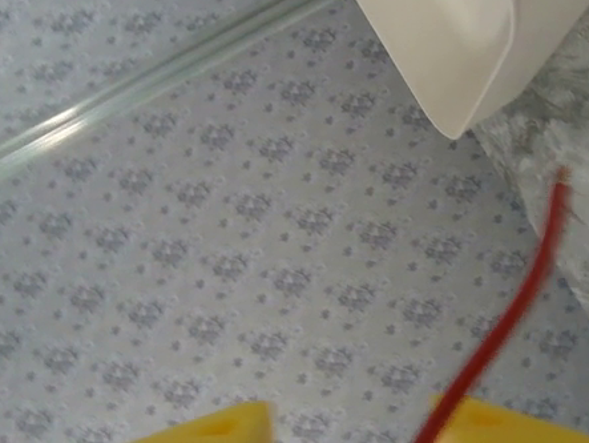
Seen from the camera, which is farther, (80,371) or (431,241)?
(80,371)

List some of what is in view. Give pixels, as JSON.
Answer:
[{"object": "red cable", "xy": [492, 338]}]

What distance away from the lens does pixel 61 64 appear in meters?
0.683

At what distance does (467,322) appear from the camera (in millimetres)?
642

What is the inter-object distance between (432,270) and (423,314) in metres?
0.058

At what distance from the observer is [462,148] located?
68.4 cm

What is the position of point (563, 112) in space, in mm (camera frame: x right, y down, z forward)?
(215, -88, 397)

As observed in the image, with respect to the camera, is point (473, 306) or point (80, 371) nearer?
point (473, 306)

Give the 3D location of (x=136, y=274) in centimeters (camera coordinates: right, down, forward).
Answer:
(-21.3, 7.2, 72.7)

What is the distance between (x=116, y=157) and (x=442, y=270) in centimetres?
48.0

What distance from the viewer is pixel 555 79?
38.3 cm

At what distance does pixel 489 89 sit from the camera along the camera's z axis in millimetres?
327

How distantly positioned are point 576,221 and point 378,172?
28.2 centimetres

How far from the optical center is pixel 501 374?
623 mm

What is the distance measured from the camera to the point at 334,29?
2.442ft

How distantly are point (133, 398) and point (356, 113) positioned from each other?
1.585ft

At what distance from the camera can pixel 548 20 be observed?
10.55 inches

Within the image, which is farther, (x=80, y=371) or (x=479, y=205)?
(x=80, y=371)
